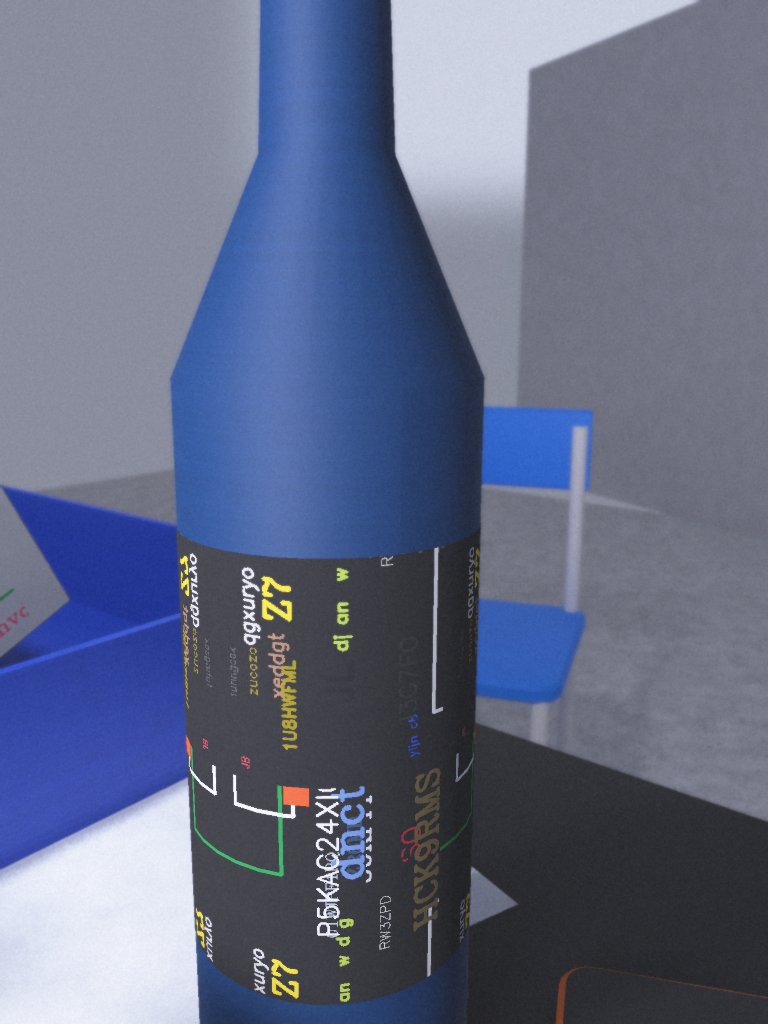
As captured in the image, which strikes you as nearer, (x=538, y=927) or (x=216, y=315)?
(x=216, y=315)

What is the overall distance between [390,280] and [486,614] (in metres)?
1.56

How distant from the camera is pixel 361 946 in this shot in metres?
0.21

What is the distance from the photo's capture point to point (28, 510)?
0.65m

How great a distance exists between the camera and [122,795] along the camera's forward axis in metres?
0.37

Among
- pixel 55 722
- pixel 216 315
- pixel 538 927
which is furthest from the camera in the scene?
pixel 55 722

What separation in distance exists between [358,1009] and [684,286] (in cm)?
473.5

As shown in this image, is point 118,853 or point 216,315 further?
point 118,853

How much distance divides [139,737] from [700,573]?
358.0 centimetres

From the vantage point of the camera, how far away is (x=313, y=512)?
188 mm

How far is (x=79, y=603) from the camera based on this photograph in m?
0.63

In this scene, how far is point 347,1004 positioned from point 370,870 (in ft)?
0.12

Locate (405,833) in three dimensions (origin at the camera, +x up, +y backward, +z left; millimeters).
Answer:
(-75, -210, -5)

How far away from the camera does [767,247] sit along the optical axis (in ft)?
13.31

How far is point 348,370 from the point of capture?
184mm

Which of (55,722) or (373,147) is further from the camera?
(55,722)

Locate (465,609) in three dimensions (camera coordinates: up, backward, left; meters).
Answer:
(-0.023, -0.213, -0.019)

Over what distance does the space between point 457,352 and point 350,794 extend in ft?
0.34

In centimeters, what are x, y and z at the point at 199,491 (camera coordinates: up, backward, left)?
(0.5, -19.9, 4.1)

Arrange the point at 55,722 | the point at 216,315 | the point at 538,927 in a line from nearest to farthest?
the point at 216,315 < the point at 538,927 < the point at 55,722

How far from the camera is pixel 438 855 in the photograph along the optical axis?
0.22 meters

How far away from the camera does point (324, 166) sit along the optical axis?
0.19m

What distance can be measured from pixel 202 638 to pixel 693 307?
4677mm
